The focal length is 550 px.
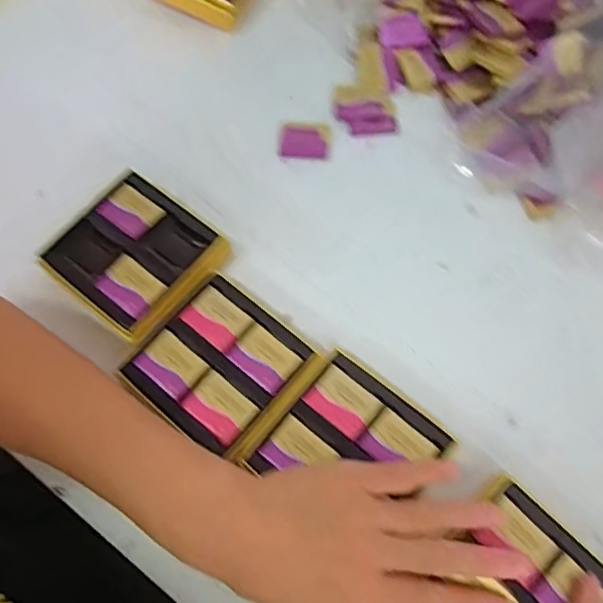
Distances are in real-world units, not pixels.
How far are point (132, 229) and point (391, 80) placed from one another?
24.9cm

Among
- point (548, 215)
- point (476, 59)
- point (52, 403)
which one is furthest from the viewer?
point (476, 59)

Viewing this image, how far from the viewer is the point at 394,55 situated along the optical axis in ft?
1.548

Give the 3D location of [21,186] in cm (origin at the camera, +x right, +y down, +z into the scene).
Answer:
(-26.2, -10.7, 51.3)

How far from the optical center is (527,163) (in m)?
0.426

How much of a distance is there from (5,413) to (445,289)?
29.3 centimetres

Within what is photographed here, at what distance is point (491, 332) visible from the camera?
15.11 inches

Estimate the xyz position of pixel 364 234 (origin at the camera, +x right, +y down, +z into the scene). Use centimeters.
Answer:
(4.8, -5.0, 41.9)

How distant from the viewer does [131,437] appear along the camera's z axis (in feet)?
0.981

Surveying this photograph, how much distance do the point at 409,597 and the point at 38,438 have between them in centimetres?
21.6

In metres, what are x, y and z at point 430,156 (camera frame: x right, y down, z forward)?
(0.100, -0.112, 0.428)

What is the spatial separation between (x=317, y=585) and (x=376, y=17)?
1.450 feet

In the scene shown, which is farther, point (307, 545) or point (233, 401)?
point (233, 401)

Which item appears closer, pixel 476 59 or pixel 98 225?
pixel 98 225

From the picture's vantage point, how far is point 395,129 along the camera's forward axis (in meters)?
0.455

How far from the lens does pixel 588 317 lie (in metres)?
0.380

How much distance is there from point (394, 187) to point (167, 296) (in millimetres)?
195

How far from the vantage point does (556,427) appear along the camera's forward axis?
357 millimetres

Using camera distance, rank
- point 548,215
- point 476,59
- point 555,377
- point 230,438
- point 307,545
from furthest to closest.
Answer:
point 476,59
point 548,215
point 555,377
point 230,438
point 307,545

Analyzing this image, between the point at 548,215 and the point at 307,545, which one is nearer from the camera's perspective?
the point at 307,545

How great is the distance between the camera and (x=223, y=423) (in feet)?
1.103

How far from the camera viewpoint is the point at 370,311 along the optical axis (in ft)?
1.293

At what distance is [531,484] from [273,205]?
0.896ft
